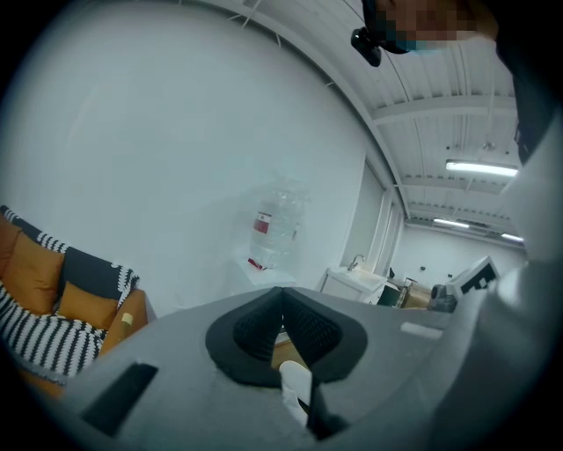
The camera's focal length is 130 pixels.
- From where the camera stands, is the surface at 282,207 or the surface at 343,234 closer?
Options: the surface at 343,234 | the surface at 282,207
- the surface at 282,207
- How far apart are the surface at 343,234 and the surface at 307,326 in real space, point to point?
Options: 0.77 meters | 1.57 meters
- 1.57 meters
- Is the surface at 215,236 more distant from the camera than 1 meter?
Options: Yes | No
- No
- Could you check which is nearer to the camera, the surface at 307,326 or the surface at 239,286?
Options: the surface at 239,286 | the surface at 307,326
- the surface at 307,326
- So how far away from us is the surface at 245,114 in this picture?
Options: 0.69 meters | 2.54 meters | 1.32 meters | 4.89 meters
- 0.69 meters
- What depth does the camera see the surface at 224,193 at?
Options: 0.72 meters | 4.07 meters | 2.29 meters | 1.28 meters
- 0.72 meters
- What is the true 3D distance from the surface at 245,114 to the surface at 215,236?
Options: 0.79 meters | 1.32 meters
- 0.79 meters
